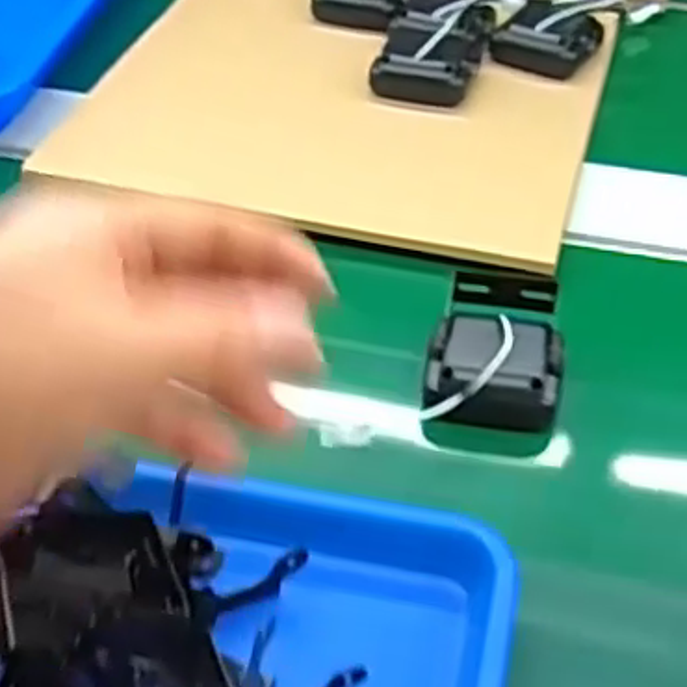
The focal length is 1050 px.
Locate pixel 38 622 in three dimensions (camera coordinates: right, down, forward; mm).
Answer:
(-110, 101, 371)

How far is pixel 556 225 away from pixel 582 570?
0.779 feet

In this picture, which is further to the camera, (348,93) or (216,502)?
(348,93)

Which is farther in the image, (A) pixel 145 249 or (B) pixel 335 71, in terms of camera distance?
(B) pixel 335 71

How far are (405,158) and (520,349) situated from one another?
0.739 ft

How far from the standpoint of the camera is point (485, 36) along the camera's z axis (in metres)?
0.808

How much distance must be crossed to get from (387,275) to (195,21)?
36.7cm

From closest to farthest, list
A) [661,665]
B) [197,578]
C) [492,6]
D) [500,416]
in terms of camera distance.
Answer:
[197,578] < [661,665] < [500,416] < [492,6]

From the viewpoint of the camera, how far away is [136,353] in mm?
228

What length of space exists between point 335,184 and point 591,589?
1.094 feet

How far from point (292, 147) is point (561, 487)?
0.331 metres

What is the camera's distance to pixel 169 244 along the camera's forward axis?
25.8cm

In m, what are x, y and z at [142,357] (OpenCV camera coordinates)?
(-0.044, 0.003, 0.227)

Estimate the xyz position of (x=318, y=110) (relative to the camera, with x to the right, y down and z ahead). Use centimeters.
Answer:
(-1.8, -16.7, 76.7)

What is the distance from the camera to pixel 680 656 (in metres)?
0.488

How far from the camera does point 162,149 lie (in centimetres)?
72.7

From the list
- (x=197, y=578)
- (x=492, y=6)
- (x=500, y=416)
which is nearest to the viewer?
(x=197, y=578)

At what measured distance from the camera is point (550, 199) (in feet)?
2.234

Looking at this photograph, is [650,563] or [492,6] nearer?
[650,563]

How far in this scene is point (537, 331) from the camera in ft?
1.847

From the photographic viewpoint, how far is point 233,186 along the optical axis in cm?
71.3

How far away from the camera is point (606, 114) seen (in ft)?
2.998

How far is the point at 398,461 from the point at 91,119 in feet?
1.156
